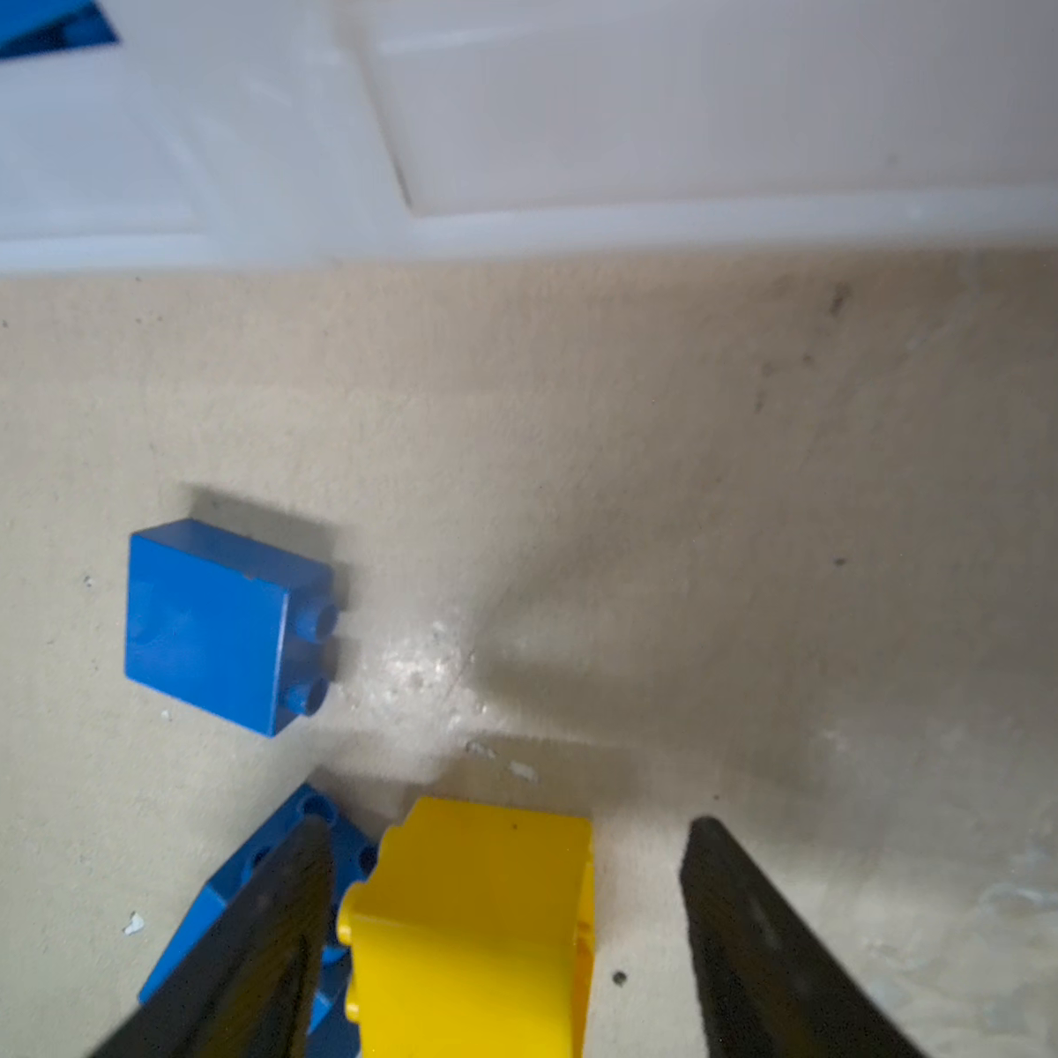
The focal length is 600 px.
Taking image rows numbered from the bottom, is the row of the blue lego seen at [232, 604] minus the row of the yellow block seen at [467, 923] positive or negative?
positive
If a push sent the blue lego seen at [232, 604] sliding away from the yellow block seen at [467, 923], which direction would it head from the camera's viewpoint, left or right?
left
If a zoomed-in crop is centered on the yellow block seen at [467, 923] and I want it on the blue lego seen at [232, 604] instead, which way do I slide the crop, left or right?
left
